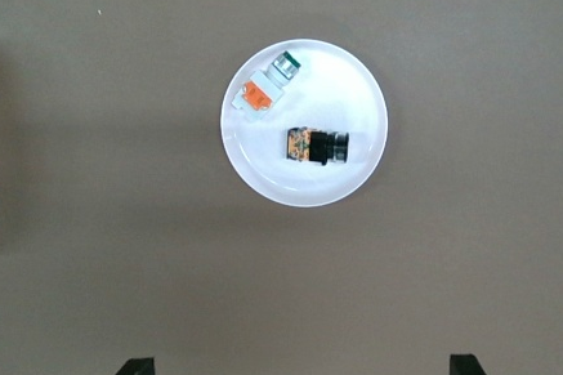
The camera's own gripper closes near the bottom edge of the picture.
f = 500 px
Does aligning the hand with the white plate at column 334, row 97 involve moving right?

yes

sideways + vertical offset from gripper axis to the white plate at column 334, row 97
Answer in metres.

0.013 m right; 0.110 m up.

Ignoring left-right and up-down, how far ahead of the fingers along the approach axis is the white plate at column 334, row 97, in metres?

0.408 m forward.

